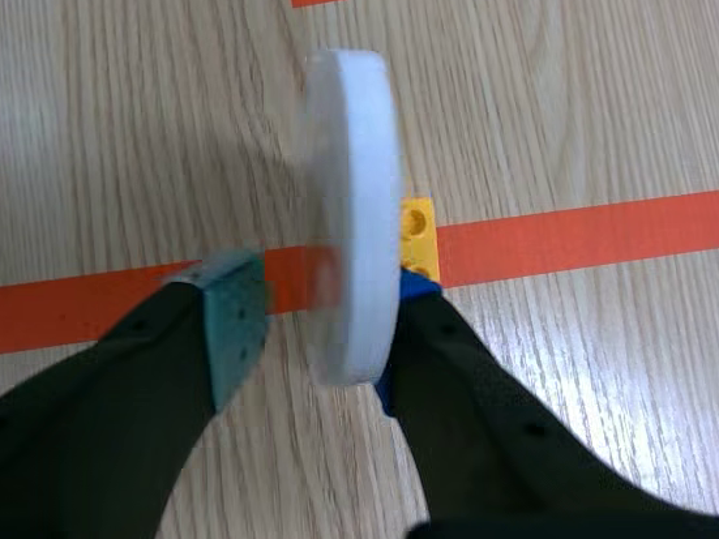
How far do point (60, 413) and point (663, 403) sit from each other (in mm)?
175

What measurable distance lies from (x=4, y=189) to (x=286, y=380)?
4.12 inches

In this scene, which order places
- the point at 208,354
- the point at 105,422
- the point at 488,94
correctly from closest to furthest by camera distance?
the point at 105,422 < the point at 208,354 < the point at 488,94

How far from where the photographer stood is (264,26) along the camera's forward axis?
16.8 cm

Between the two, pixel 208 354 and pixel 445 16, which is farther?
pixel 445 16

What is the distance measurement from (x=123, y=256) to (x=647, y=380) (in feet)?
0.569

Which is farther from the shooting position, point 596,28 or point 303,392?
point 596,28

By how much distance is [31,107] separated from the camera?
0.515 feet

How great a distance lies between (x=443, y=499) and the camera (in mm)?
89

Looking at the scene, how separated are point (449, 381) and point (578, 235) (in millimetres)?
111

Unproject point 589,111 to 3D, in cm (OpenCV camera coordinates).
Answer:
(8.0, -5.5, 17.7)

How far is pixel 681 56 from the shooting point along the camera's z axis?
183 mm

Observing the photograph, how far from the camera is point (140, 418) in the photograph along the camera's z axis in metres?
0.085

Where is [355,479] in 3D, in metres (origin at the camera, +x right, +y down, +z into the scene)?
(-0.001, 0.064, 0.156)

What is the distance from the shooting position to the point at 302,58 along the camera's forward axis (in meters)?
0.168

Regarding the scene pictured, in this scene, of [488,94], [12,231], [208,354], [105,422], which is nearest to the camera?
[105,422]

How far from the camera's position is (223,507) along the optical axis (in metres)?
0.152

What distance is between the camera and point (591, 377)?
6.58 inches

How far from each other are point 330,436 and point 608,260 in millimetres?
108

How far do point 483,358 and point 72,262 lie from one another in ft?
0.421

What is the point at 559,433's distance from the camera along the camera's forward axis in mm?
69

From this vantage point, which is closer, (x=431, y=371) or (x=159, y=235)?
(x=431, y=371)

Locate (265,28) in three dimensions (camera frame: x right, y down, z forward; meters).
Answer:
(-0.031, -0.081, 0.168)
